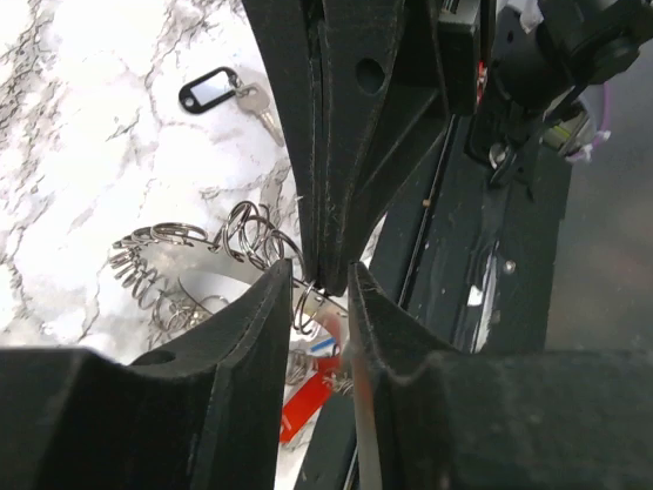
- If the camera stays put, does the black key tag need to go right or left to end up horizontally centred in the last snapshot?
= right
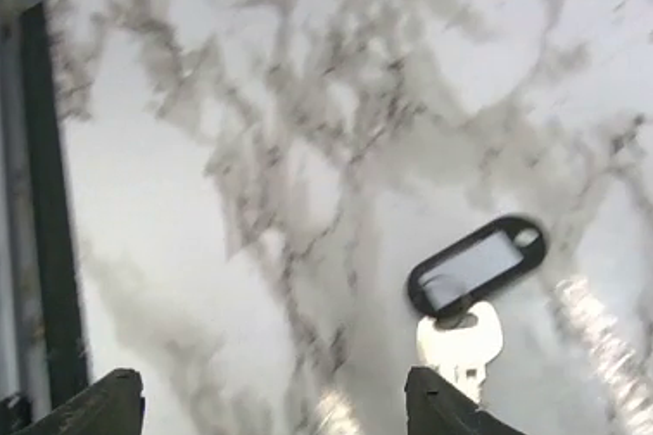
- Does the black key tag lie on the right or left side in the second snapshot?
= right
